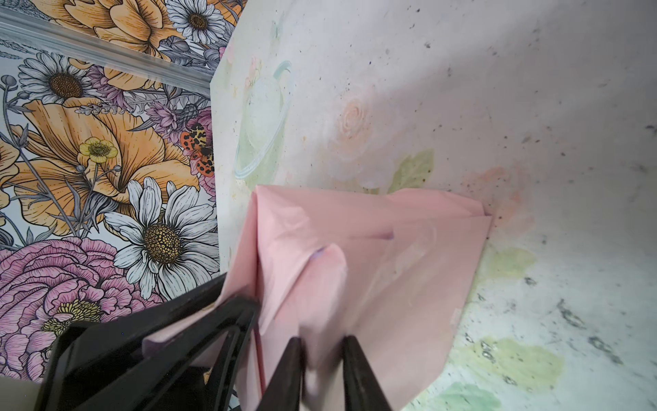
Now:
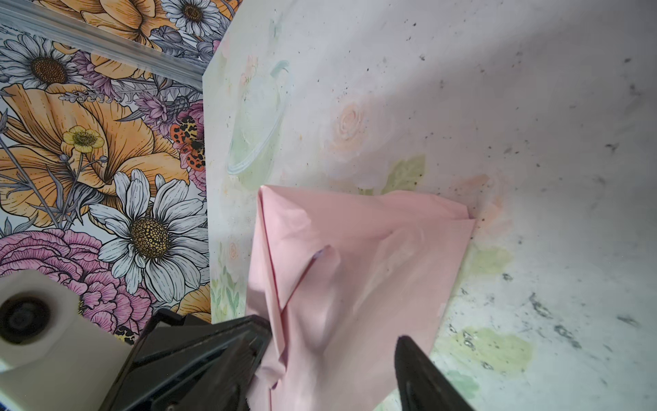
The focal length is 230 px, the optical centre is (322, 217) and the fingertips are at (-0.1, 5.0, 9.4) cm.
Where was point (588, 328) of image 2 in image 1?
[630, 340]
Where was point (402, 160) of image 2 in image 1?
[409, 156]
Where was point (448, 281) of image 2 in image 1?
[462, 285]
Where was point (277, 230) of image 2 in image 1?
[270, 229]
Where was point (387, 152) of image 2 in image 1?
[393, 148]
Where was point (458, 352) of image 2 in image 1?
[476, 365]
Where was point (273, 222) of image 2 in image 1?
[267, 221]
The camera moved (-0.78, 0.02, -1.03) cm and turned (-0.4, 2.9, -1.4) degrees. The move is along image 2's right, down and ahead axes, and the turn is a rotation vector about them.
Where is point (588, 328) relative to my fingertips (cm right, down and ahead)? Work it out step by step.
Same point in image 1: (630, 340)
Lens distortion: small
Corrected for the turn = (630, 340) rotated by (0.4, -2.9, 1.4) degrees = (596, 337)
Parallax in y = 337 - 328 = 9 px, too small to triangulate
Estimated depth ≈ 12.9 cm
Right of the camera ≈ 15.0 cm
Down from the camera ≈ 5.8 cm
From the fingertips = (right, down, depth) - fingertips = (15.0, 5.8, 12.9) - (-0.1, 5.0, 9.4) = (15.1, 0.8, 3.5) cm
Between the fingers? no
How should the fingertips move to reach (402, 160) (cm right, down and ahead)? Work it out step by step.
Same point in image 1: (409, 156)
Lens distortion: small
Corrected for the turn = (409, 156) rotated by (0.4, -2.9, 1.4) degrees = (398, 157)
Parallax in x = 398 - 402 = -4 px, too small to triangulate
Estimated depth ≈ 21.0 cm
Right of the camera ≈ 7.3 cm
Down from the camera ≈ -4.9 cm
From the fingertips = (right, down, depth) - fingertips = (7.3, -4.9, 21.0) - (-0.1, 5.0, 9.4) = (7.4, -9.9, 11.6) cm
Between the fingers? no
